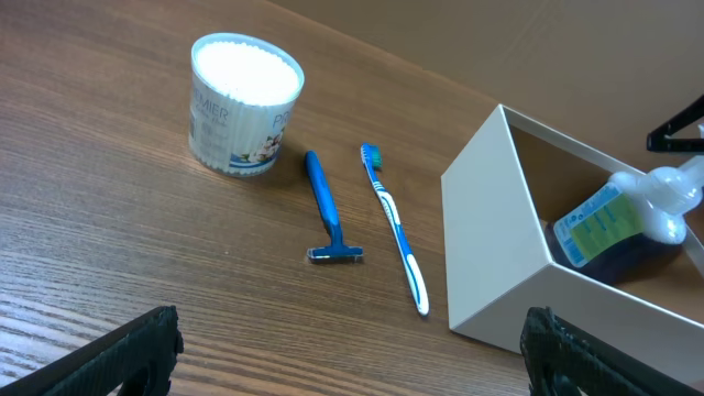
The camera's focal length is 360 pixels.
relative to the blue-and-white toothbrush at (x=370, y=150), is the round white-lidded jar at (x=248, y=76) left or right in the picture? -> left
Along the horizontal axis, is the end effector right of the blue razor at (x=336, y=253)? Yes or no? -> yes
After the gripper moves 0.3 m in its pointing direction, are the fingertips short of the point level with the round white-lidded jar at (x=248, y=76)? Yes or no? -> no
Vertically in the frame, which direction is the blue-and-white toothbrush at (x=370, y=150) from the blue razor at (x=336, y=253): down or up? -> up
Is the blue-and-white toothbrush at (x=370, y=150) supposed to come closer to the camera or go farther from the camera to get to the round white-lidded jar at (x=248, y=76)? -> closer
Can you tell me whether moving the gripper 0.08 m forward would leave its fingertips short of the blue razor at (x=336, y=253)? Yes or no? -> yes
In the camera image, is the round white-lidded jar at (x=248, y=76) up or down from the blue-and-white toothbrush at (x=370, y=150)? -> up
